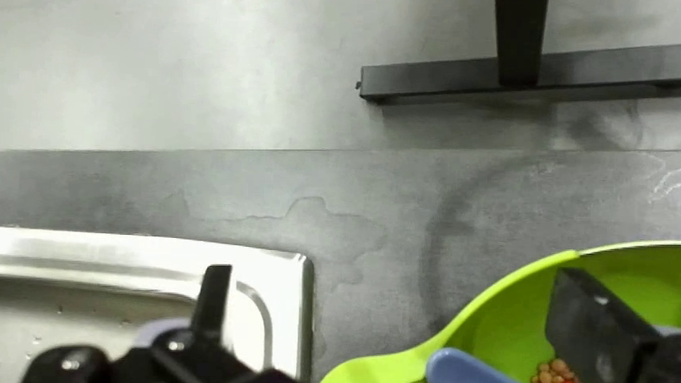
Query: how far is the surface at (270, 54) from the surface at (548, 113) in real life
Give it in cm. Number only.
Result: 62
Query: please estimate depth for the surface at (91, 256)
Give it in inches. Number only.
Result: 15
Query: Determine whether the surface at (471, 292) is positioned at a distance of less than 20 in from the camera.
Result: Yes.
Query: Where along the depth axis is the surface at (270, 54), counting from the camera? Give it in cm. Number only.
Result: 138
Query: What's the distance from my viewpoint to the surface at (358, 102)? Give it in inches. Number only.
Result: 51
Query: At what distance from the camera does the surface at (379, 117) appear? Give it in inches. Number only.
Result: 50
